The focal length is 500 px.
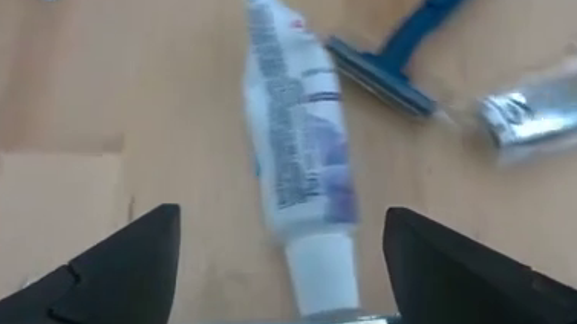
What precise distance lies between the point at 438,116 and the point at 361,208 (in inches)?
1.57

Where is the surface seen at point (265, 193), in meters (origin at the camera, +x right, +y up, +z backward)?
(-0.007, -0.009, -0.138)

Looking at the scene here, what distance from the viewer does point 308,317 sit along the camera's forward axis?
131 millimetres

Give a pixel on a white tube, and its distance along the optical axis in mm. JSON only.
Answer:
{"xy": [288, 129], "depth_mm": 135}

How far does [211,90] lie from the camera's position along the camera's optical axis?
16.1 cm

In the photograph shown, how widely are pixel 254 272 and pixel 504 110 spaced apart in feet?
0.274

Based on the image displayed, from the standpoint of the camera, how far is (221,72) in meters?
0.164

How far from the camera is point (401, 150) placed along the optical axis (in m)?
0.154

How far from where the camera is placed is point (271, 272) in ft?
0.454

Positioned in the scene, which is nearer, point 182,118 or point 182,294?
point 182,294

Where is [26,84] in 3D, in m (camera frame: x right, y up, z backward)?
(-0.089, 0.026, -0.161)

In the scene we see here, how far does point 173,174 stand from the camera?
149 mm

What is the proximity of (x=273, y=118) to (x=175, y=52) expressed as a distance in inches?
2.02

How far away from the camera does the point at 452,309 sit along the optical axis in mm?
81

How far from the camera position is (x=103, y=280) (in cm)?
6.9

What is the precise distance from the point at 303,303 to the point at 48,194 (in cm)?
8.2

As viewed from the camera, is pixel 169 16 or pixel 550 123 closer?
pixel 550 123

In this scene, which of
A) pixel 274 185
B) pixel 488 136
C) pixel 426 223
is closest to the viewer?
pixel 426 223
